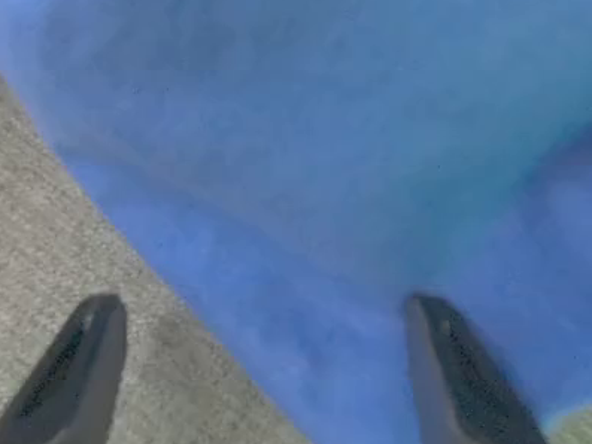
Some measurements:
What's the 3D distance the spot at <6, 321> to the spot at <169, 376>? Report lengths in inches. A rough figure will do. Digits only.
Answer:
1
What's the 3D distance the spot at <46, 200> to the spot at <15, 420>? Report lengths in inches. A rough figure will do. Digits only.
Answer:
2
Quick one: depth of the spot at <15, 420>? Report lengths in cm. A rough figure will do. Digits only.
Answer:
8
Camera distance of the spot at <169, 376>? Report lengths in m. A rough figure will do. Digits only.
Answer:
0.12
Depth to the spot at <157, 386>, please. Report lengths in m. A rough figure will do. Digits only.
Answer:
0.12
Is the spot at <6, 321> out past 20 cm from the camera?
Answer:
nope
